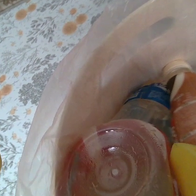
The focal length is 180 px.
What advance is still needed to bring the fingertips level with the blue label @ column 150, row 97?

105 millimeters

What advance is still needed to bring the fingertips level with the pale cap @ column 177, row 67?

126 millimeters

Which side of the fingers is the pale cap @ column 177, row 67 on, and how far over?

right 108 millimeters

